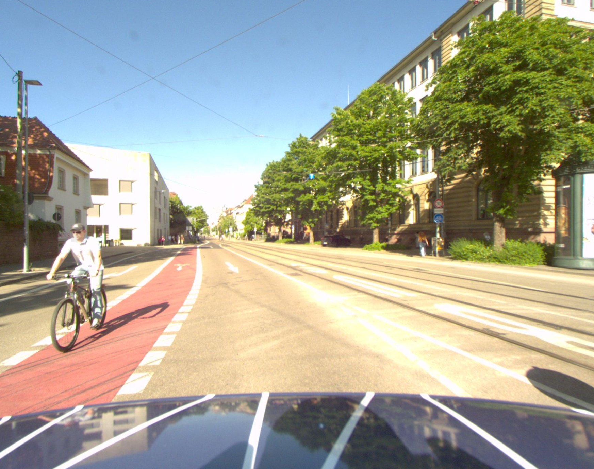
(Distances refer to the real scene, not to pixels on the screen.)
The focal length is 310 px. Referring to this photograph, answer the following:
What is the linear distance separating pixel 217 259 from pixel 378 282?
1268 centimetres

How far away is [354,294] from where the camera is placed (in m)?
8.54

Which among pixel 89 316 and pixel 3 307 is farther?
pixel 3 307

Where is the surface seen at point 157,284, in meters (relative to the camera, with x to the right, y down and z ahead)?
(-5.10, 1.81, 10.76)

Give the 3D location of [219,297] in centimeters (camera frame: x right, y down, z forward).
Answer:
(-218, 174, 835)

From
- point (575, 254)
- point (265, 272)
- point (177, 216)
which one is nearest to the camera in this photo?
point (265, 272)

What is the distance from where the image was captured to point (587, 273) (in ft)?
44.9

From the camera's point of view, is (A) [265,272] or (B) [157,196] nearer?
(A) [265,272]

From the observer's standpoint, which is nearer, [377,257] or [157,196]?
[377,257]

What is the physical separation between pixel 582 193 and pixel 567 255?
2.60m

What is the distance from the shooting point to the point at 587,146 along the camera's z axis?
44.1 ft

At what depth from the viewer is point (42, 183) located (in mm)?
20312

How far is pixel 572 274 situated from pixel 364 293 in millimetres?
10258

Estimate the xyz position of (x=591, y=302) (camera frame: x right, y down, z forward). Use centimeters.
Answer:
(682, 161, 799)

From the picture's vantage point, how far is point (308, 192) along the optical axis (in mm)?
43715

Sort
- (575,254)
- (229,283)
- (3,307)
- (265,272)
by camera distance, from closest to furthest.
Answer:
(3,307) < (229,283) < (265,272) < (575,254)

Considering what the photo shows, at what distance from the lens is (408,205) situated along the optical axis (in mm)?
33461

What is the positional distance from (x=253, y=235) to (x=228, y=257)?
57.0 m

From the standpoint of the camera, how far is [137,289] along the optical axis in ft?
31.5

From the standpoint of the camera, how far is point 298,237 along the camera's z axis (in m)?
70.3

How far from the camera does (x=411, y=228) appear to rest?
1295 inches

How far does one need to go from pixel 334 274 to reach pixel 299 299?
5.01 metres

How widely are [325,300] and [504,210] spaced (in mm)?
13695
